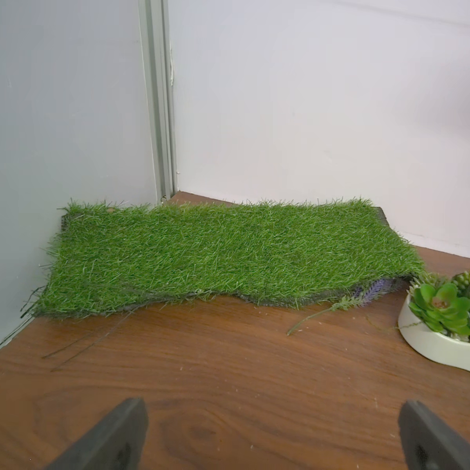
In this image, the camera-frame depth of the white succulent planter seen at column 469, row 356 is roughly 11 inches.
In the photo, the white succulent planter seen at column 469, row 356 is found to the right of the gripper.
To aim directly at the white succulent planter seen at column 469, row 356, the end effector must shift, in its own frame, down.
